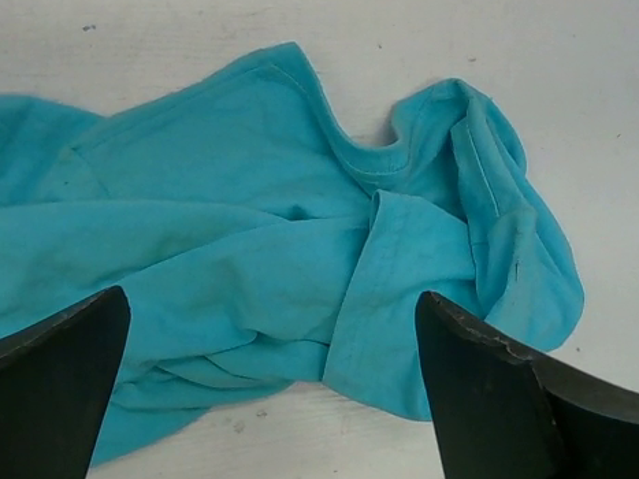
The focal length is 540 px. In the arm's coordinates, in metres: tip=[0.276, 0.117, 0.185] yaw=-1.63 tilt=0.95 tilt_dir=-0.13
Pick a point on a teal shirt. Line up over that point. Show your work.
Teal shirt: pixel (272, 247)
Going straight down, the gripper lands at: (254, 291)
Gap right in the image ≈ 0.009 m
Gap up in the image ≈ 0.023 m
Image right, in the arm's axes = (cos(yaw), sin(yaw)) = (cos(-1.63), sin(-1.63)) = (-0.059, -0.998)
Image up, in the arm's axes = (-sin(yaw), cos(yaw)) = (0.998, -0.059)
Move = gap right * image right + gap up * image up = 0.009 * (-0.059, -0.998) + 0.023 * (0.998, -0.059) = (0.022, -0.010) m
Goal = tip + move = (0.276, 0.117) + (0.022, -0.010) = (0.298, 0.107) m
Distance to move = sqrt(0.022^2 + (-0.010)^2) = 0.024 m
Lined up before moving (within 0.02 m)? 0.024 >= 0.02, so no
